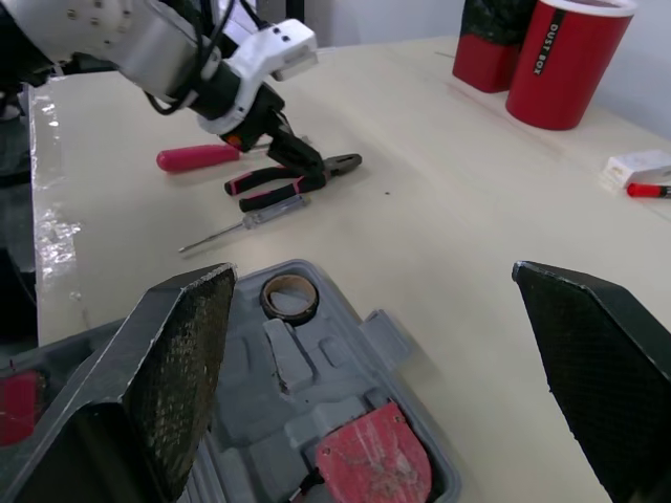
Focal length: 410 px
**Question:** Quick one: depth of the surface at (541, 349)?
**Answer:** 90 millimeters

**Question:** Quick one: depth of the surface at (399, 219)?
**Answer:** 415 millimeters

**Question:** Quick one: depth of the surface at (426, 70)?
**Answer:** 723 millimeters

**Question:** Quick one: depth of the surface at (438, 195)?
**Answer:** 452 millimeters

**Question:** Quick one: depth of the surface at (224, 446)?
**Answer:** 233 millimeters

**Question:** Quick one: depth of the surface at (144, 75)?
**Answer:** 291 millimeters

